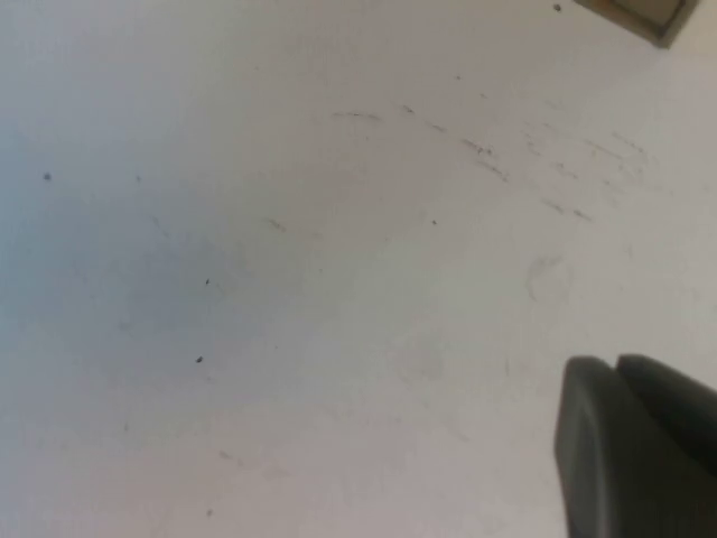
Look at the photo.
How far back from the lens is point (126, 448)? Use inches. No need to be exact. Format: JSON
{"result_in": 12}

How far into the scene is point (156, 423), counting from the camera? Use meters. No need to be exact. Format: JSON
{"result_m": 0.32}

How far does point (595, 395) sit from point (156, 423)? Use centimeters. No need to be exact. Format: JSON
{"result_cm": 26}

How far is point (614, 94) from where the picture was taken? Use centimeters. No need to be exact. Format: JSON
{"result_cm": 34}

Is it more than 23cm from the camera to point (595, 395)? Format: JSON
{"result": false}

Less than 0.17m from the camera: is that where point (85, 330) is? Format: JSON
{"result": false}

